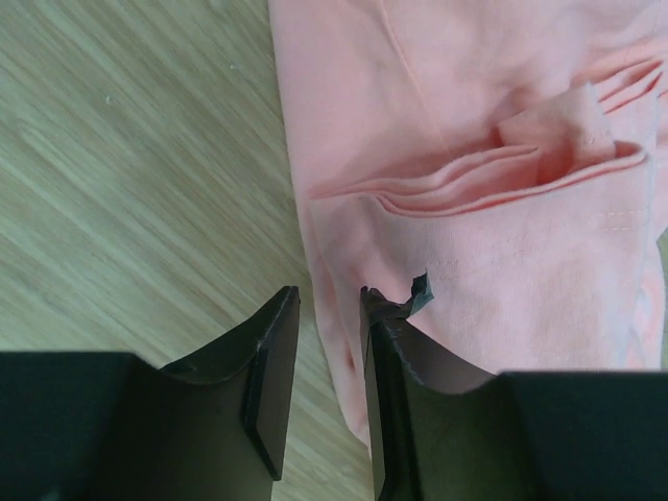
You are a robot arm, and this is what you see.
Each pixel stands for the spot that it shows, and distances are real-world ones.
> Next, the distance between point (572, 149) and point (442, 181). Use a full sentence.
Between point (572, 149) and point (442, 181), the distance is 0.042 m.
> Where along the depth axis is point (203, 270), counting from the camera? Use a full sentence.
Point (203, 270) lies at roughly 0.156 m from the camera.
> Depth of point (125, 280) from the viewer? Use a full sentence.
The range from the camera to point (125, 280) is 0.148 m.
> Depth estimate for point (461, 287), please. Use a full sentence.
Point (461, 287) is at a depth of 0.133 m.
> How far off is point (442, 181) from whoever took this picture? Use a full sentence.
In camera coordinates, point (442, 181) has a depth of 0.130 m.
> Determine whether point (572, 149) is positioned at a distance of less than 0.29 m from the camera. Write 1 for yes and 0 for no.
1
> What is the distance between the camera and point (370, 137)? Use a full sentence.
The z-distance from the camera to point (370, 137) is 0.152 m.
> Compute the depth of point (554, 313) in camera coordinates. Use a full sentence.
The distance between the lens and point (554, 313) is 0.136 m.
